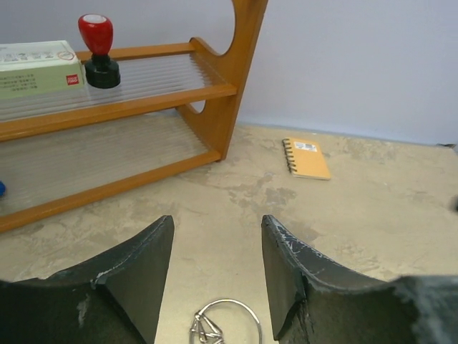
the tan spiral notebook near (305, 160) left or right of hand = Right.
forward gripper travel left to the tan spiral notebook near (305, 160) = 31.4 cm.
